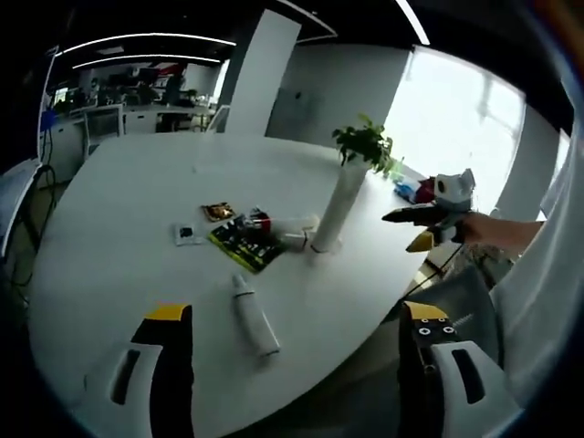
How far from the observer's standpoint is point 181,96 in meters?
2.424

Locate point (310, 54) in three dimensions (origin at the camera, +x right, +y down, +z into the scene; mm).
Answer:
(277, -3181, 2726)

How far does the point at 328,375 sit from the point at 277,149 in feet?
3.415

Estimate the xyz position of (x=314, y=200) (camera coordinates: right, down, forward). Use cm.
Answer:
(5.5, -5.7, 58.8)

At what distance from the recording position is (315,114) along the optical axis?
2.989 metres

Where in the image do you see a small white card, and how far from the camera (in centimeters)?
[188,234], 30.8 centimeters

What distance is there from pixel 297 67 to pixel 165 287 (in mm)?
4186

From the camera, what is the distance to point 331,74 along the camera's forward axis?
2.566 m

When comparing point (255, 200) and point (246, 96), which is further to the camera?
point (246, 96)

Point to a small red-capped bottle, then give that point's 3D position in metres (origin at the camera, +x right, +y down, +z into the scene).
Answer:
[258, 217], at (-0.070, -0.003, 0.354)

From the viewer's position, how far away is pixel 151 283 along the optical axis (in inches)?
8.11

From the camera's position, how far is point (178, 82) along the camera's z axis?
8.394 ft

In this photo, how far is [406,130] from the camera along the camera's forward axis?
206.8 centimetres

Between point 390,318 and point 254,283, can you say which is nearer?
point 254,283

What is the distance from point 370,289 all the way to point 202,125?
3.723 metres

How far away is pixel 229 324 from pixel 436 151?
8.718 feet

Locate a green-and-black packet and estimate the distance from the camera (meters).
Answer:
(244, 242), 0.339 meters

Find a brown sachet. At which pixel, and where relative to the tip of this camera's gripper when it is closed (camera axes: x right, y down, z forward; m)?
(217,212), offset (-0.165, -0.065, 0.264)

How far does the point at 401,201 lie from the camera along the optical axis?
964 millimetres

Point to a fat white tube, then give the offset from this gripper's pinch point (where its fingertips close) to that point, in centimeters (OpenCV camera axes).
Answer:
(291, 222), offset (-0.7, -4.4, 25.7)

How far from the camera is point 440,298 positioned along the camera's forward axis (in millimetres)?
238

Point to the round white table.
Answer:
(119,182)

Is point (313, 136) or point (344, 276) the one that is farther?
point (313, 136)
